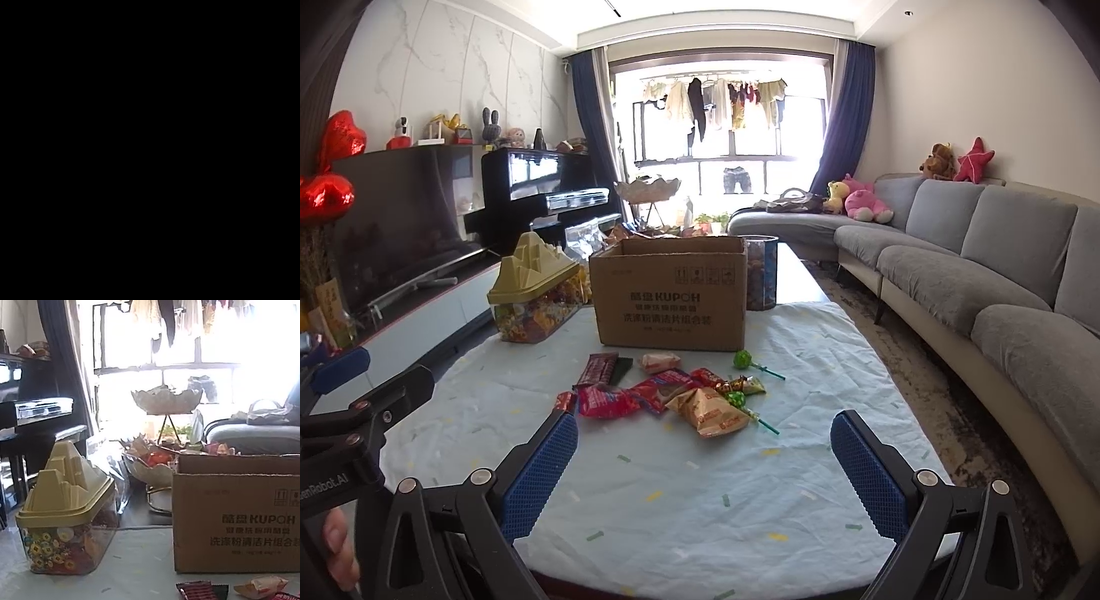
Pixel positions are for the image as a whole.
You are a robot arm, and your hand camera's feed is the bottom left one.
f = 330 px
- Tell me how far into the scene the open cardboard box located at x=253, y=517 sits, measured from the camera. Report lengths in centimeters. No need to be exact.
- Looks like 42 centimeters.
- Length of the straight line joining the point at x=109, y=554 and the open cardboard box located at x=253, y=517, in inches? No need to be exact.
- Somewhere around 10 inches.
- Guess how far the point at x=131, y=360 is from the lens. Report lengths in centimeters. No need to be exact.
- Close to 444 centimeters.
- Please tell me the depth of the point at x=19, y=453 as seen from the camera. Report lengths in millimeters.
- Somewhere near 2254 millimeters.
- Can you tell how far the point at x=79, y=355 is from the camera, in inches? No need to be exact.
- Maybe 114 inches.
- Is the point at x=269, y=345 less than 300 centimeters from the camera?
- No.
